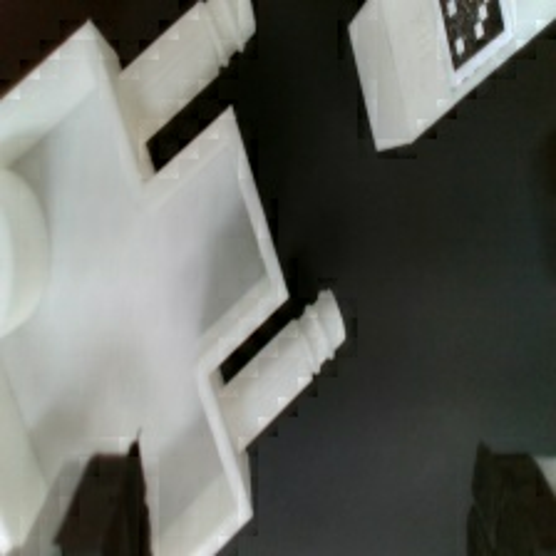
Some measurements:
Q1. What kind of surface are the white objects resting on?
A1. A plain, dark surface

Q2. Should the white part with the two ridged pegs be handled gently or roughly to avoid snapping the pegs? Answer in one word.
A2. Gently

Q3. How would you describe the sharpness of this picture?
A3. The picture is rather soft, with blocky compression marks around the edges of objects.

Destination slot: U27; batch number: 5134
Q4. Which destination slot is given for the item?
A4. The destination slot is U27.

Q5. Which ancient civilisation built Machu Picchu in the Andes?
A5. The Inca

Q6. Find the depth of the tagged block at (448, 63).
A6. approx. 129 millimetres

